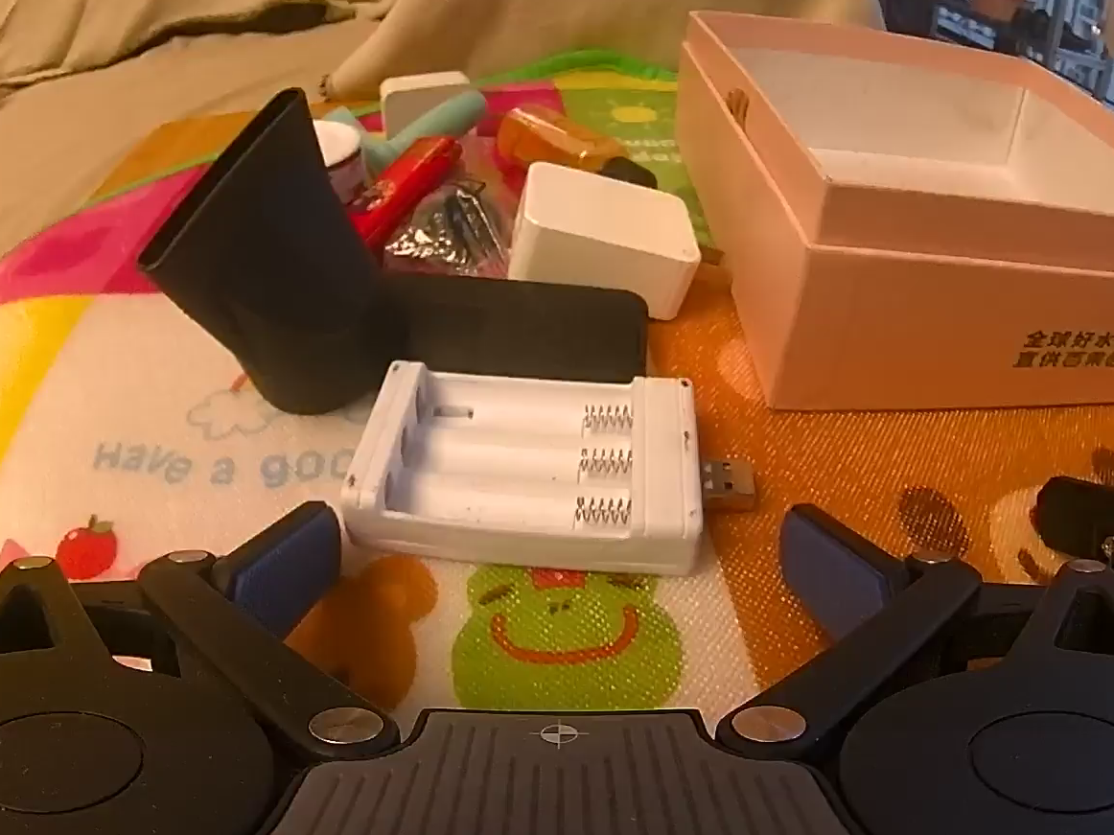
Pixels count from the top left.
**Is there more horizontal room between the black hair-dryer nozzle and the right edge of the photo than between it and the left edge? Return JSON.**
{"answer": "yes"}

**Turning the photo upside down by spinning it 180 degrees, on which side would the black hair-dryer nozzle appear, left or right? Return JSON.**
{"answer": "right"}

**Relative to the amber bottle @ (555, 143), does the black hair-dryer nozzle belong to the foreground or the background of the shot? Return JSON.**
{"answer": "the foreground"}

